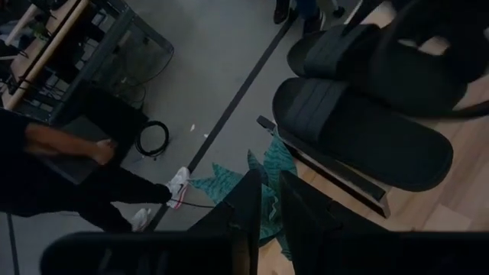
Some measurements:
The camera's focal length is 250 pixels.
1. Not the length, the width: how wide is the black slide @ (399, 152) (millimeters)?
87
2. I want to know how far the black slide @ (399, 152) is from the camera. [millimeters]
276
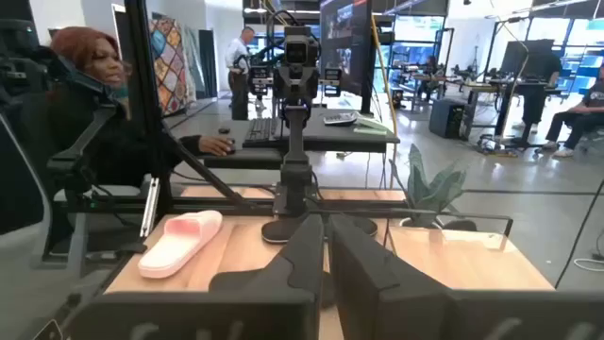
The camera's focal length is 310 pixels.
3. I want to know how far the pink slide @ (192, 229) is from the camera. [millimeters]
695
